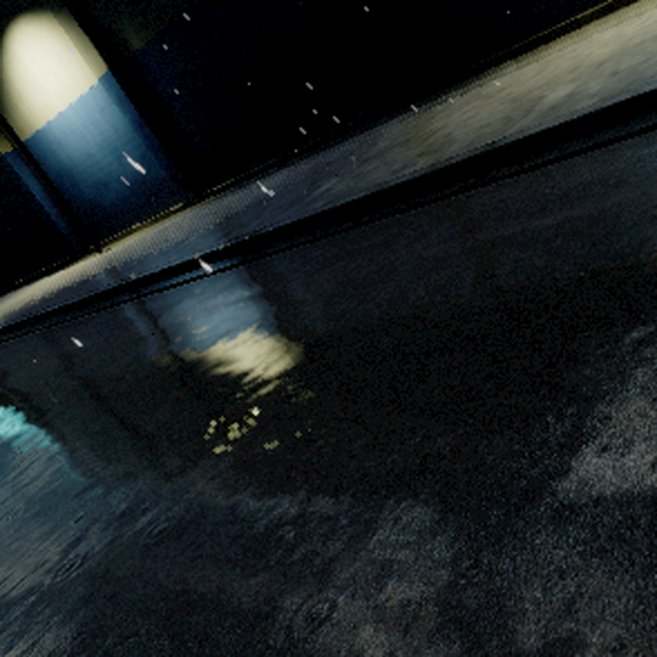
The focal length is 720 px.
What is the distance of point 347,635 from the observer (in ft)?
9.55

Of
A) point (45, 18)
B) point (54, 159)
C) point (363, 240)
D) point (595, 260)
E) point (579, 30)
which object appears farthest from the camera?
point (54, 159)

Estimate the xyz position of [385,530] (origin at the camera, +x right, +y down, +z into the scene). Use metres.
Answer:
(0.29, 0.95, 3.37)

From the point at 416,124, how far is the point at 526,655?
1240cm

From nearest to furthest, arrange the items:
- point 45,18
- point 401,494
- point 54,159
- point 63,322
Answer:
1. point 401,494
2. point 63,322
3. point 45,18
4. point 54,159

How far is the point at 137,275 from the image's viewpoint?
15.1 meters

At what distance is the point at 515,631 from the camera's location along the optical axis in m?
2.41

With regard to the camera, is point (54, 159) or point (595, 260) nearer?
point (595, 260)

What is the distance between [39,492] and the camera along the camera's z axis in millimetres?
6946

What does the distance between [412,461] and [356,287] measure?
3.58 m

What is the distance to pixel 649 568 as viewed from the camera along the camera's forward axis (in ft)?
7.47

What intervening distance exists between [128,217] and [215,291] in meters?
22.3

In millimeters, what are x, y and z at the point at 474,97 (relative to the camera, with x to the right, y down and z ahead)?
(2711, -4202, 12661)

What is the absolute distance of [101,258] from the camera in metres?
25.1

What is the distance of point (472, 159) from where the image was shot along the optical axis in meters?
8.23

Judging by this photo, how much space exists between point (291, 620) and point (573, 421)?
154 centimetres

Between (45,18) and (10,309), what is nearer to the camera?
(10,309)

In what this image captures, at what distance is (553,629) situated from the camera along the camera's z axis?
7.61ft

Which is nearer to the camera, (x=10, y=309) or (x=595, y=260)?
(x=595, y=260)

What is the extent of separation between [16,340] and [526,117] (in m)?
14.5

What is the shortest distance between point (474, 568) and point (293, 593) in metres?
0.96

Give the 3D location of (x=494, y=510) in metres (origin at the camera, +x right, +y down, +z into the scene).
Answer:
(0.73, 0.79, 3.02)

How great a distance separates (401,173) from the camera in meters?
9.80
